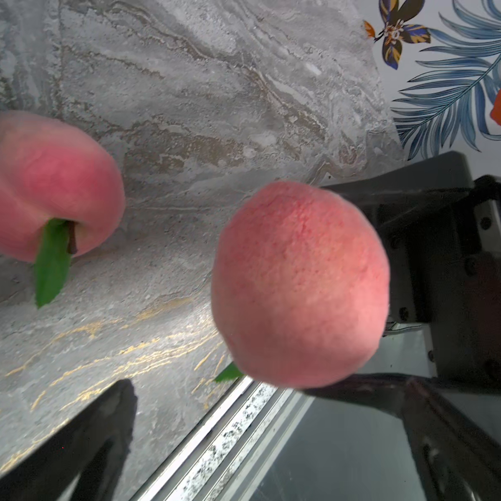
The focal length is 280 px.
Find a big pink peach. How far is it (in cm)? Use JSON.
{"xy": [34, 171], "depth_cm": 13.3}
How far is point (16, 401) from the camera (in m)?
0.171
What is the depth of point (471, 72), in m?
0.493
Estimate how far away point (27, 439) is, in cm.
17.3
